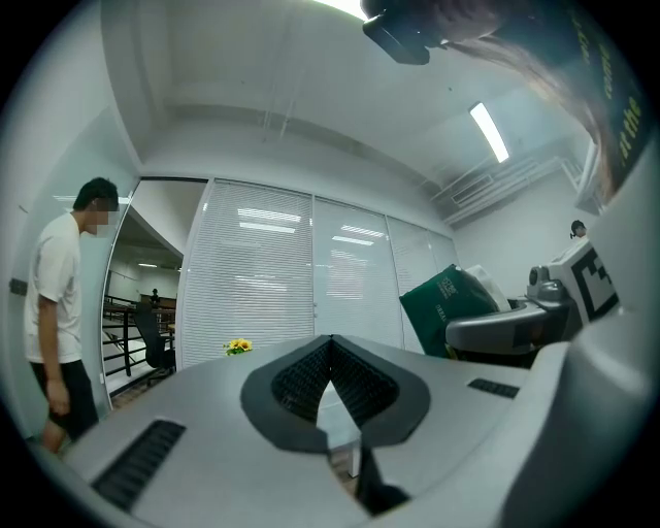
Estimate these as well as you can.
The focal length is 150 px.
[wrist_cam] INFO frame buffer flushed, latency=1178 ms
Query: From the surface at [330, 235], how far is the packet at [442, 302]? Answer in metres.
Result: 1.57 m
Query: Can you tell how much farther the camera is from the surface at [371, 260] than from the surface at [198, 330]? Answer in metres.
Result: 0.88 m
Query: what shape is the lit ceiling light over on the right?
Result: it's a long, thin rectangle.
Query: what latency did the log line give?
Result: 1178 ms
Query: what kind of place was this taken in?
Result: an indoor office-type room
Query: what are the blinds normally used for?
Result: they're used to block light and give privacy.
